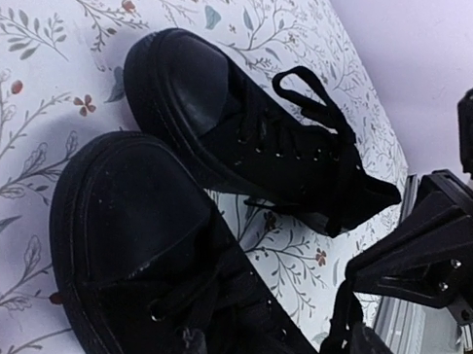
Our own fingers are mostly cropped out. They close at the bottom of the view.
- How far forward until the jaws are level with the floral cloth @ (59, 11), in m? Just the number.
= 0.109
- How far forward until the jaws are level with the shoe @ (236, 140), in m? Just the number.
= 0.106
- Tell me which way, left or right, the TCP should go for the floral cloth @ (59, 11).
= left
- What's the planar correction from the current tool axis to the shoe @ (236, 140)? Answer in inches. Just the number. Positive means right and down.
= -0.9, -1.1
